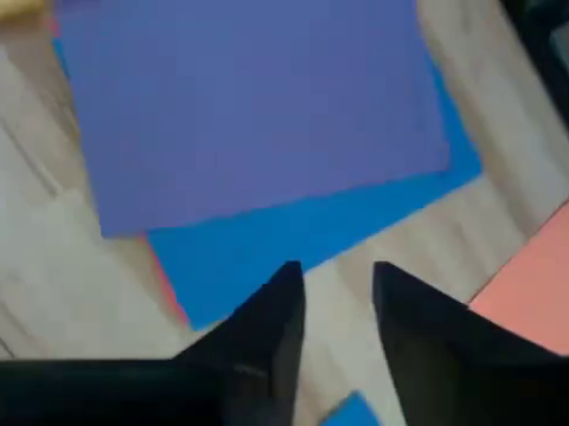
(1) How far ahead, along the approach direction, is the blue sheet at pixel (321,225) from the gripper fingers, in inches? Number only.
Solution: 8.0
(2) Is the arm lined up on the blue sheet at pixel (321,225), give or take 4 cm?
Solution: No
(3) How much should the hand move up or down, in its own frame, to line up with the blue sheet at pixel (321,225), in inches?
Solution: down by 2.6
